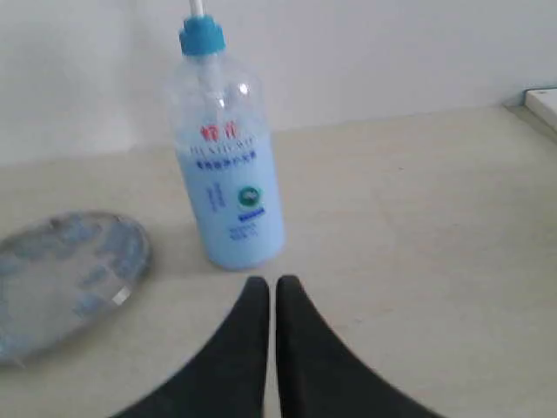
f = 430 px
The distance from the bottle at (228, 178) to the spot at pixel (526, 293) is 260 millimeters.
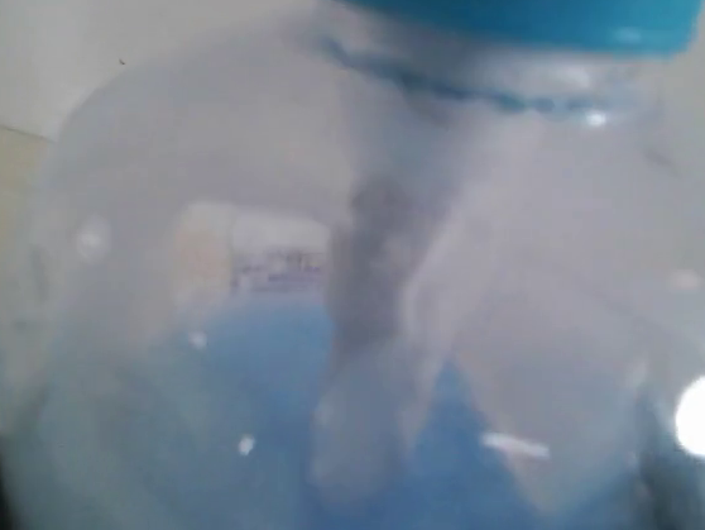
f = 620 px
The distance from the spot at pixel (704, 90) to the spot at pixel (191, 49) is 274 millimeters.
